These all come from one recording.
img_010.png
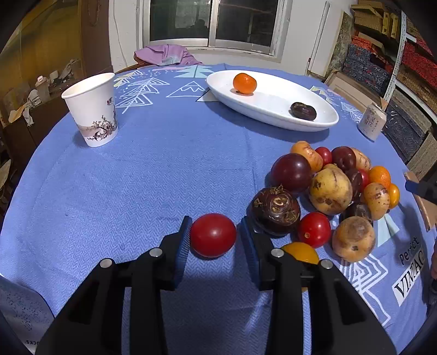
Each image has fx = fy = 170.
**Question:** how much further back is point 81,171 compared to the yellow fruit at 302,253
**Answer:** 2.3 inches

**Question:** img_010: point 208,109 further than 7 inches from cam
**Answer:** yep

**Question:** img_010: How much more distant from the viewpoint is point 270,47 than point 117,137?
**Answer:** 35.1 inches

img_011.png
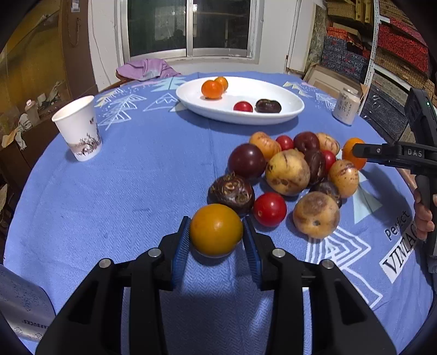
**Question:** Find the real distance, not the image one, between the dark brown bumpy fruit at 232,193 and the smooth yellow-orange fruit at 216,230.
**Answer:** 2.1 inches

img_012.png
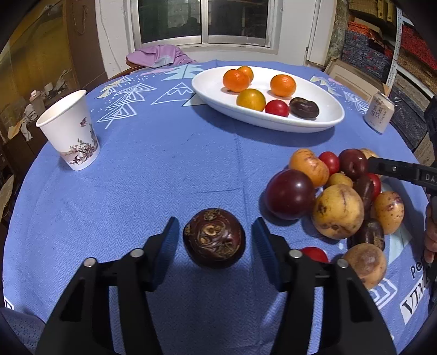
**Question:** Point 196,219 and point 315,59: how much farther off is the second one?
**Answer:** 36.0 inches

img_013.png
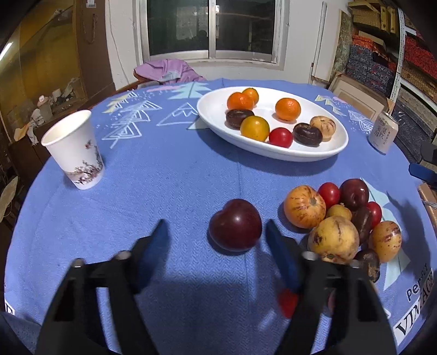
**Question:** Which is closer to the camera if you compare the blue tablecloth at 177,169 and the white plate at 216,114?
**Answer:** the blue tablecloth

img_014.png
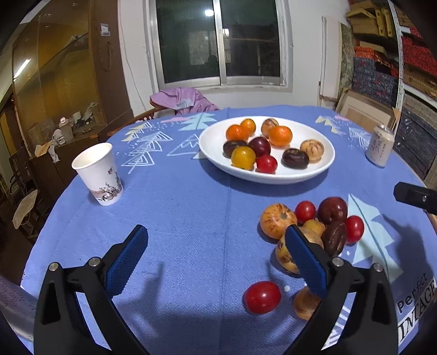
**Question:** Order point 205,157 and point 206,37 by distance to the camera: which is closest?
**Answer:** point 205,157

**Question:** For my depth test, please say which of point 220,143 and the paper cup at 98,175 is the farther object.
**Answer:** point 220,143

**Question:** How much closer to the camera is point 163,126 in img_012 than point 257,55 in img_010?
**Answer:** 33.7 inches

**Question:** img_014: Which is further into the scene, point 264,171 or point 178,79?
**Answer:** point 178,79

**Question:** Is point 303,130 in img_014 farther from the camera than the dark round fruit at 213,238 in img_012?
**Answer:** yep

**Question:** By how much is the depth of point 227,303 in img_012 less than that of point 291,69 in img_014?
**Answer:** 39.5 inches

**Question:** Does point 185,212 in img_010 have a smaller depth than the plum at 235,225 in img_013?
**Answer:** nope

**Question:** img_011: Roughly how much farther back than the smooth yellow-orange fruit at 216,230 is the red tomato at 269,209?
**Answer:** 1.4 inches

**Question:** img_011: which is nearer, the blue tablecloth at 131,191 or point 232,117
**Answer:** the blue tablecloth at 131,191

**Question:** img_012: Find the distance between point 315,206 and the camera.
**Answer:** 4.2 inches

